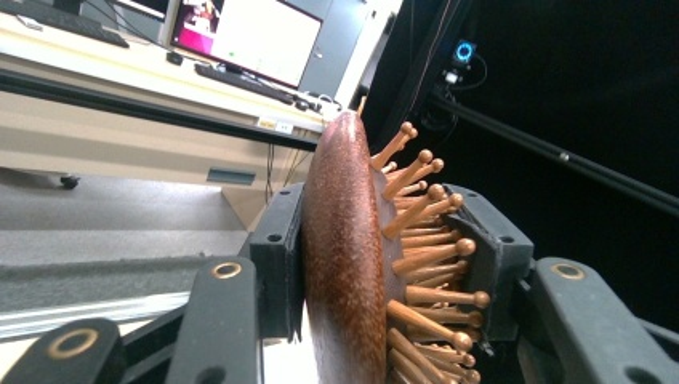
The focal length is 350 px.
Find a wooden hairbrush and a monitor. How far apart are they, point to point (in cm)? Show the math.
Wooden hairbrush: at (394, 332), depth: about 8.3 cm
Monitor: at (255, 36), depth: about 157.5 cm
Gap in the image plane: about 84.5 cm
Depth gap = 157.5 - 8.3 = 149.2 cm
Straight-line distance = sqrt(gap in the image plane^2 + depth gap^2) = sqrt(84.5^2 + 149.2^2) = 171.5 cm
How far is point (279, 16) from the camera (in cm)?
158.4
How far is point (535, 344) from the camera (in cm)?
7.3
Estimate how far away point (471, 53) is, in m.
1.346
